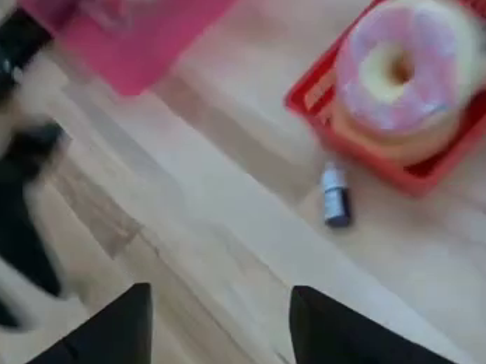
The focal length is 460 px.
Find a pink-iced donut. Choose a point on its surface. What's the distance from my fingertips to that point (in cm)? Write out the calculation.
Where the fingertips would meet: pixel (223, 304), depth ≈ 10.9 cm
Pink-iced donut: pixel (408, 67), depth ≈ 26.9 cm
Ahead = object depth - fingertip depth = 26.9 - 10.9 = 16.0 cm
Right of the fingertips ≈ 12.5 cm
Down from the fingertips ≈ -11.3 cm
Total distance = sqrt(ahead^2 + right^2 + down^2) = sqrt(16.0^2 + 12.5^2 + (-11.3)^2) = 23.2 cm
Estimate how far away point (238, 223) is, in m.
0.357
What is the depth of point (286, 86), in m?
0.385
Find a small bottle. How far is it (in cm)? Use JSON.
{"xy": [336, 195], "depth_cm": 31.6}
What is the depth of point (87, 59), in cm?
47.9
